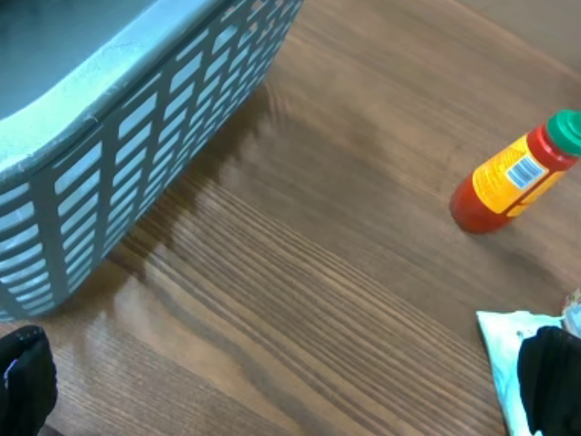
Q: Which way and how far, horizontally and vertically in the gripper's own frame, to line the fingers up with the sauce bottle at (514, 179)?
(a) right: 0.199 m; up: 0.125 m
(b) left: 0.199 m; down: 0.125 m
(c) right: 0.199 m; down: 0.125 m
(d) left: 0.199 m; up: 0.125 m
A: (c)
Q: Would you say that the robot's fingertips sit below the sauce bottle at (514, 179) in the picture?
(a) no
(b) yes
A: (b)
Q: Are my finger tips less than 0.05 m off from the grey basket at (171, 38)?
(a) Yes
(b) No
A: (b)
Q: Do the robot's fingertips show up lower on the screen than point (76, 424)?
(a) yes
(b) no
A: (b)
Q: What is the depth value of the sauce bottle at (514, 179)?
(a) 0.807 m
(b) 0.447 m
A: (b)
